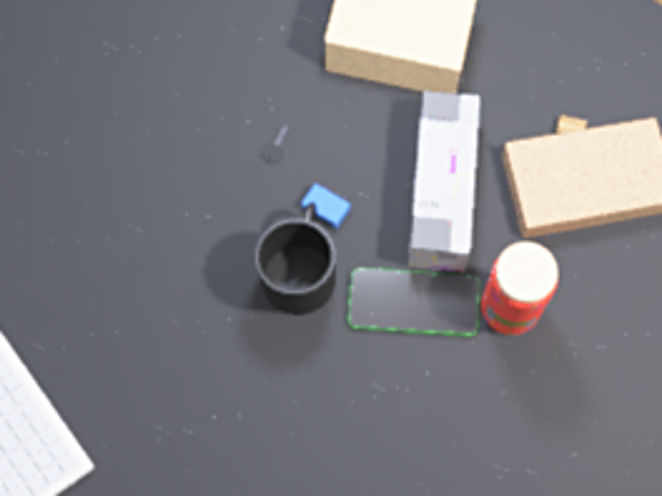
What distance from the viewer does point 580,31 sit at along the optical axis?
5.138ft

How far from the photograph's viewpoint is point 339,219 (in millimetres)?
1468

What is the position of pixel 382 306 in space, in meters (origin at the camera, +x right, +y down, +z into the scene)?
(0.063, 0.070, 1.443)

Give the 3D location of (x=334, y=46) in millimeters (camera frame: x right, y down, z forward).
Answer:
(6, -249, 1483)

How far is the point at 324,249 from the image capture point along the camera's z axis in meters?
1.438

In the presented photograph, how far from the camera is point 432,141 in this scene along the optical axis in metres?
1.439

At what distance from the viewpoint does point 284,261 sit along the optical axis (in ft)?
4.815

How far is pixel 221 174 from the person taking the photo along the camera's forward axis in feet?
4.952

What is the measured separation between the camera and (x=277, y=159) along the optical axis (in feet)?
4.957

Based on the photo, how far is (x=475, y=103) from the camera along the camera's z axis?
4.771 feet
